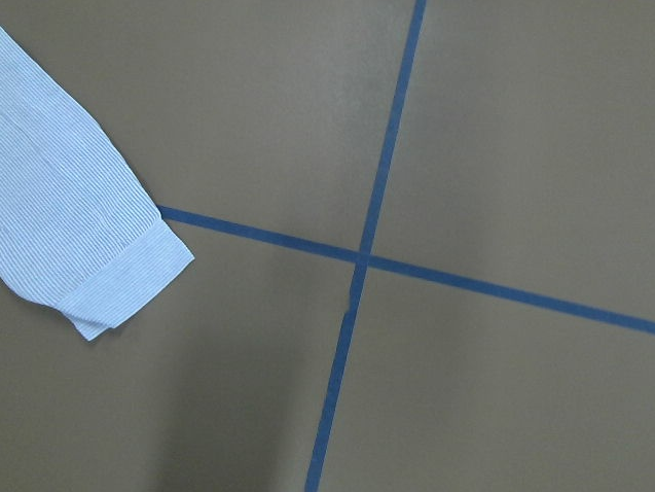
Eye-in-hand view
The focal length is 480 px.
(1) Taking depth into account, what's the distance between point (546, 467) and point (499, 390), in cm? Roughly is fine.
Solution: about 7 centimetres
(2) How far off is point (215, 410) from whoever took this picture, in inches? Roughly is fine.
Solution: about 14 inches
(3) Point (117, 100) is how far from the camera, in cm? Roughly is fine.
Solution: about 42 centimetres
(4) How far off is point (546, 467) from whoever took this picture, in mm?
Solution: about 361 millimetres
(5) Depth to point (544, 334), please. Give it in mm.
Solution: about 381 millimetres
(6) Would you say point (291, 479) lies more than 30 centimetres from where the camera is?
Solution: yes
